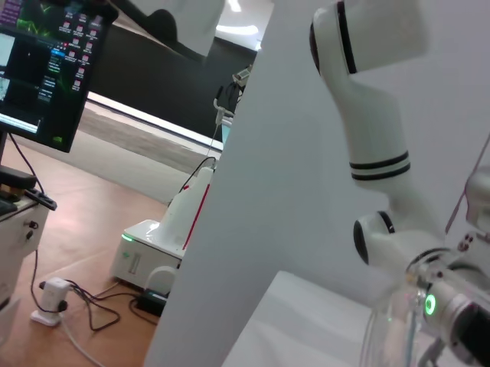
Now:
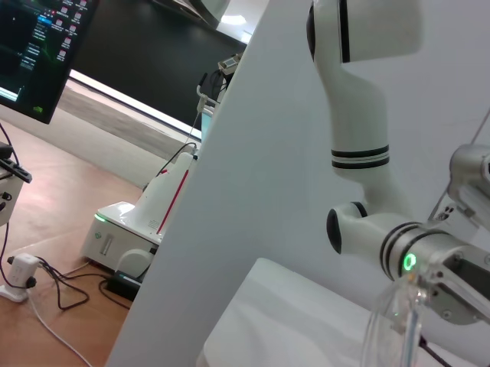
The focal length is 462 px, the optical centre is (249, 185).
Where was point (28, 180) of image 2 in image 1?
[53, 208]
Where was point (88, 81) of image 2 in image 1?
[110, 103]
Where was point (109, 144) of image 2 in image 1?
[132, 163]
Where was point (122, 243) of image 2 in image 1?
[150, 261]
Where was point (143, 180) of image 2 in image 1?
[167, 196]
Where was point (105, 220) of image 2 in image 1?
[132, 239]
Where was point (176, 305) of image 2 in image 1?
[200, 324]
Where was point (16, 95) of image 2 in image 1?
[36, 127]
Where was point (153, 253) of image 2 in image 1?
[178, 269]
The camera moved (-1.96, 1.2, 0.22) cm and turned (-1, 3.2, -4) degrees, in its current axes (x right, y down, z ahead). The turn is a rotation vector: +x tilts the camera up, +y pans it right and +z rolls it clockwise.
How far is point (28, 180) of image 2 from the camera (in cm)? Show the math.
In image 1: (53, 208)
Lens distortion: small
Without the rotation = (53, 208) rotated by (1, -3.2, 4) degrees = (21, 185)
Shift in x = 21 - 28 = -7 px, too small to triangulate
Depth by eye ≈ 108.5 cm
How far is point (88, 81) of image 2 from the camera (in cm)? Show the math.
In image 1: (110, 103)
Lens distortion: small
Without the rotation = (110, 103) rotated by (1, -3.2, 4) degrees = (87, 82)
Shift in x = 87 - 88 = -1 px, too small to triangulate
Depth by eye ≈ 438.0 cm
